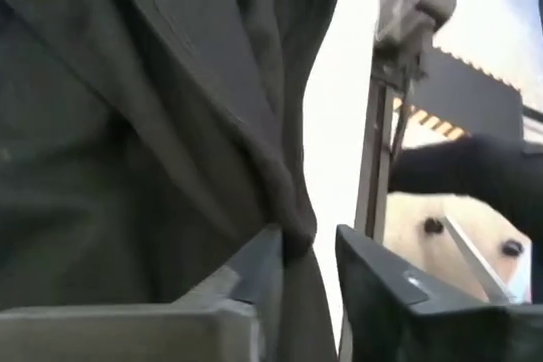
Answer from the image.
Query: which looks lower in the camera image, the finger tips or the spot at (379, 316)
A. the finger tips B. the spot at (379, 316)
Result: B.
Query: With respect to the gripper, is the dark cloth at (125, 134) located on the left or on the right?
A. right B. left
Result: B.
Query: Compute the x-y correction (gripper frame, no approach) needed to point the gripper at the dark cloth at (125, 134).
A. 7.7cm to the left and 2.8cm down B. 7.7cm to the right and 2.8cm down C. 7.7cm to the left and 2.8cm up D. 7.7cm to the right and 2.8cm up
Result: C.
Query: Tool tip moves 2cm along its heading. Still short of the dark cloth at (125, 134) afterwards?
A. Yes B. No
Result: A.
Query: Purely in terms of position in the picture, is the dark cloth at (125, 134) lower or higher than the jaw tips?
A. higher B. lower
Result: A.
